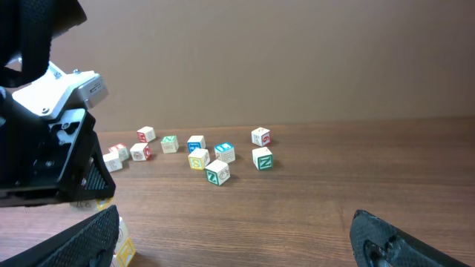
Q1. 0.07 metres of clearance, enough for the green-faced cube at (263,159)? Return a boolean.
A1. True

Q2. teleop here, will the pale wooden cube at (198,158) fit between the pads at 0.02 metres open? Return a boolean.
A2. False

